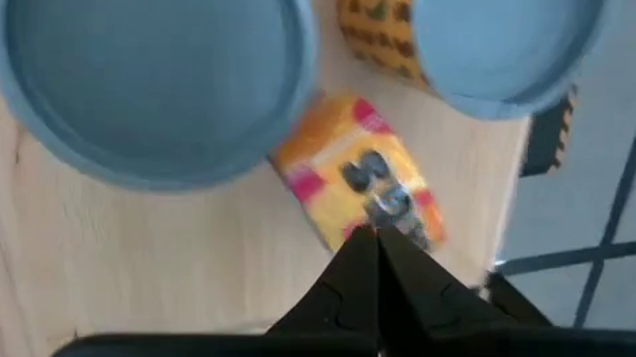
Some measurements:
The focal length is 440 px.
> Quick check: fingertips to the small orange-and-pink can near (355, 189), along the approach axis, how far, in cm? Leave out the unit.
1.3
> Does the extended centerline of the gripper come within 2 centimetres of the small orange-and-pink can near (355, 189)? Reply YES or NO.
YES
